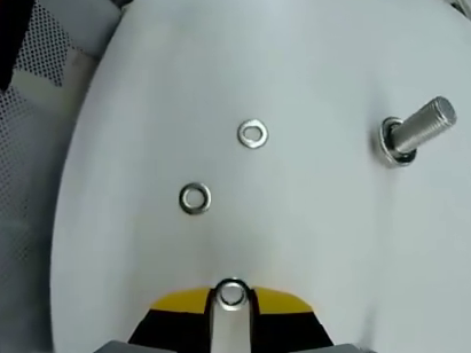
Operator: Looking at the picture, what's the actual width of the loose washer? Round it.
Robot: 0.02 m
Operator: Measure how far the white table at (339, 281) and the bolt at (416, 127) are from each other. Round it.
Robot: 0.11 m
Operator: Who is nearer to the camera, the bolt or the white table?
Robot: the bolt
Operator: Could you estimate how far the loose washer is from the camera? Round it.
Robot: 0.14 m
